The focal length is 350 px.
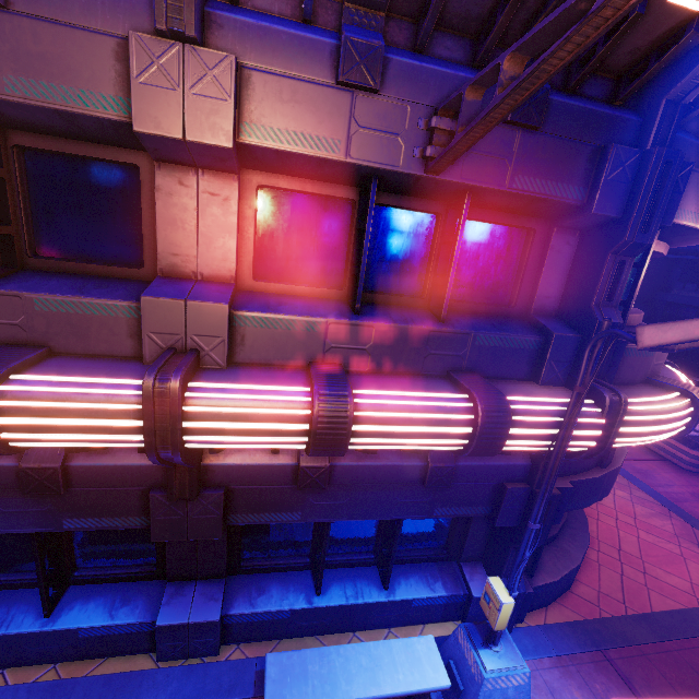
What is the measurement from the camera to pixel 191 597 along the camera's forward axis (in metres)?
5.30

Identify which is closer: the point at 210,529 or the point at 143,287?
the point at 143,287

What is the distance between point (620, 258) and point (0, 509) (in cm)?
819

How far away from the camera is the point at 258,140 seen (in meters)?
3.47

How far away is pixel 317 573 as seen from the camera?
5.96 meters

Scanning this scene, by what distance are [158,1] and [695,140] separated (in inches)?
242

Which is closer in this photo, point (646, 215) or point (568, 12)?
point (568, 12)

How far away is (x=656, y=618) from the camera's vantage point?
6855mm

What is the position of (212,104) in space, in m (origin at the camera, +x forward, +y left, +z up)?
(3.20, 1.26, 2.25)

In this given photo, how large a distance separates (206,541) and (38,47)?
598 cm

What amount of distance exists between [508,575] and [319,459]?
4093mm

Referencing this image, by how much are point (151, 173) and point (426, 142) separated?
9.92 ft

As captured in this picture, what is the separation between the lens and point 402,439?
3867 mm

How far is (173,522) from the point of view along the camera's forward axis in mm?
4480

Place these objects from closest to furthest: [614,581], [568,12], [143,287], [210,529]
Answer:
[568,12]
[143,287]
[210,529]
[614,581]

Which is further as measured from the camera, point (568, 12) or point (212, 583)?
point (212, 583)

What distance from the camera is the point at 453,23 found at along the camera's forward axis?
353 cm

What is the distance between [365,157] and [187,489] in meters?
4.33

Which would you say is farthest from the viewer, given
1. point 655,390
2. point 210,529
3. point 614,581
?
point 614,581

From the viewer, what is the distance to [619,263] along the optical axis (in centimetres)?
453

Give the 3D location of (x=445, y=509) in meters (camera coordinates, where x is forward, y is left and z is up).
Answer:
(5.43, -1.49, -2.49)

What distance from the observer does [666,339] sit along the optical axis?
9.29 feet

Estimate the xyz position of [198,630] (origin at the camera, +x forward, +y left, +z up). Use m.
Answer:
(5.12, 2.21, -4.12)
